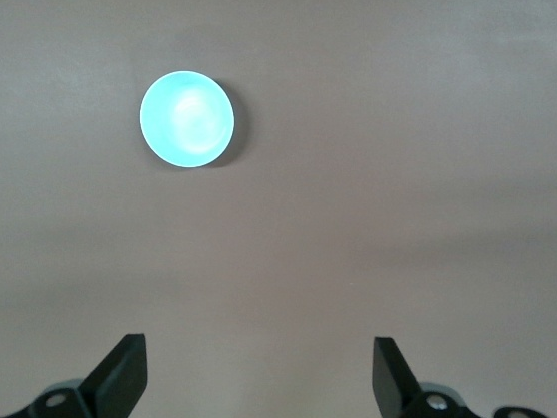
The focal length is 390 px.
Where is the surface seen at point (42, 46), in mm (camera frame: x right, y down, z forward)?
(-315, -217, 518)

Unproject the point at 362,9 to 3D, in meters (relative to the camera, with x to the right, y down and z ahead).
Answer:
(0.108, -0.258, 0.492)

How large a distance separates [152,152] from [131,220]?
0.10 meters

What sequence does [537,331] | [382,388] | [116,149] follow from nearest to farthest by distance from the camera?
[382,388] → [116,149] → [537,331]

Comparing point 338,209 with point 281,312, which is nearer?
point 338,209

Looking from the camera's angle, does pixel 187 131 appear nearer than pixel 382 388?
No

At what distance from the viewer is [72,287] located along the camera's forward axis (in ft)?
1.97

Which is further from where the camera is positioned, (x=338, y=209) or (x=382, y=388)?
(x=338, y=209)

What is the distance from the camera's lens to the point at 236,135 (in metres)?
0.54

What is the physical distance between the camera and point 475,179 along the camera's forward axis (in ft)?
1.77

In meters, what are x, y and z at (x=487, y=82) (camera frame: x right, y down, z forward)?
(0.280, -0.170, 0.507)

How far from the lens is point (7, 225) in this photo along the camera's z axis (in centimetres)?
58.0

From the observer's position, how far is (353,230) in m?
0.56

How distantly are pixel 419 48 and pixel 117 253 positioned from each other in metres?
0.52

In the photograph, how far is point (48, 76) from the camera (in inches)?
20.76

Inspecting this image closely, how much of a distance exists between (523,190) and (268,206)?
0.36 metres

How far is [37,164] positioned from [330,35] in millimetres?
446

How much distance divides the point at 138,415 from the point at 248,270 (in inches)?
12.74

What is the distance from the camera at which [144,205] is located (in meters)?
0.57

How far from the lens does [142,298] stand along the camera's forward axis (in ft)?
1.97

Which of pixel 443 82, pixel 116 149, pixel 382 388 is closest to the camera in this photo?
pixel 382 388

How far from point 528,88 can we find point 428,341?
39.5cm

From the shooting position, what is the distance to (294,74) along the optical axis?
1.691 feet
